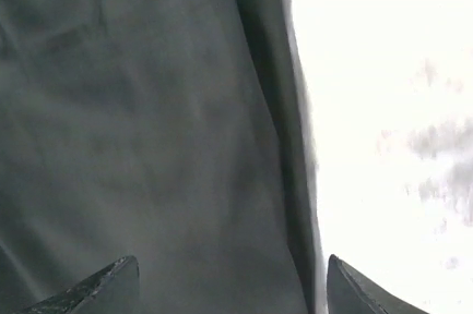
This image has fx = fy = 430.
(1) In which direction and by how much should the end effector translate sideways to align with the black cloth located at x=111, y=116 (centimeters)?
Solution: left by 7 cm
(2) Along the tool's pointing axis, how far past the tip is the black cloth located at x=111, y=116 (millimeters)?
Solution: 100 mm
